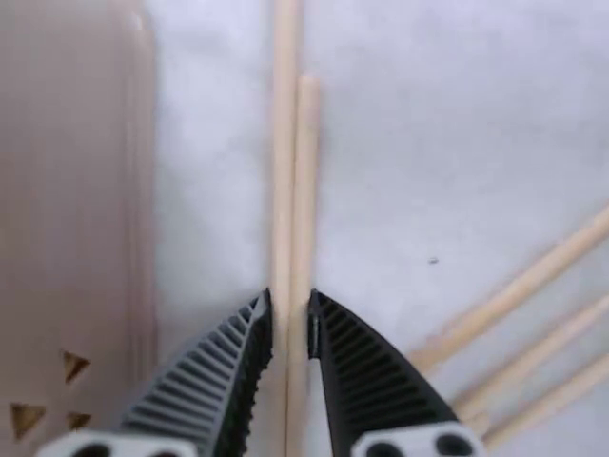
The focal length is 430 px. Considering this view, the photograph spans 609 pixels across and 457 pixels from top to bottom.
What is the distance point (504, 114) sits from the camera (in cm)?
12.3

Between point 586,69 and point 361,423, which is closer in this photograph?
point 361,423

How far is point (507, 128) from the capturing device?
0.125m

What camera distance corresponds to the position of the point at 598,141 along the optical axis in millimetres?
125

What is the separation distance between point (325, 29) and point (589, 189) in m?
0.092

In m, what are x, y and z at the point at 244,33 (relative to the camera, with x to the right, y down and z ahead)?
(-0.014, -0.052, 0.119)

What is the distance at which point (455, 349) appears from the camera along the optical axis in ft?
0.503

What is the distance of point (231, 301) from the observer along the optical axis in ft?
0.497

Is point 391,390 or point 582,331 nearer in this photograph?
point 391,390

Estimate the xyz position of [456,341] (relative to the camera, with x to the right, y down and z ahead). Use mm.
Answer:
(57, 41, 152)

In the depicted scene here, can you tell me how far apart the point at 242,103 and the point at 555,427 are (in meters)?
0.162

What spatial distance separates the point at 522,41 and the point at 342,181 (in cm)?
6.1

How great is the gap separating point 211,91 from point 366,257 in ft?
0.232

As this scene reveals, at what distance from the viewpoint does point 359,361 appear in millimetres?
100

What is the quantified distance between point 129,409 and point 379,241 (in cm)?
8.6

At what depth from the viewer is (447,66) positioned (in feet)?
0.391

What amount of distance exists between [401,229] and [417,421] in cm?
6.6

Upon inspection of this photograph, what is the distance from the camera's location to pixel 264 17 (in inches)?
4.59

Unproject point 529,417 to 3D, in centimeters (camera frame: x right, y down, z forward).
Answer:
(8.6, 7.1, 15.9)

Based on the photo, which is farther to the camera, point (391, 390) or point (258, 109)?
point (258, 109)

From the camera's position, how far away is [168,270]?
0.149 meters
